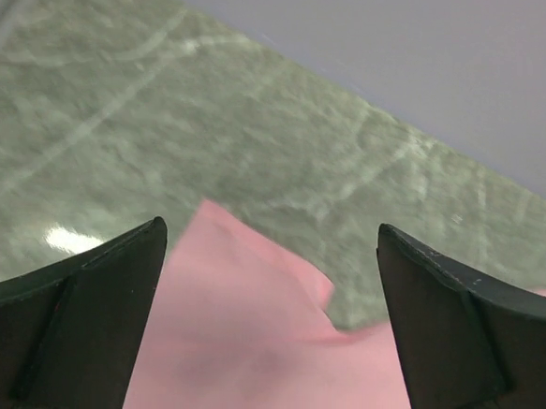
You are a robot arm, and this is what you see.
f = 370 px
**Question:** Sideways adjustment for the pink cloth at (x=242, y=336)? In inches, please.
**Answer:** Left 1.3 inches

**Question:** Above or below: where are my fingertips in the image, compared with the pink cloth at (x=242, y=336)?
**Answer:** Above

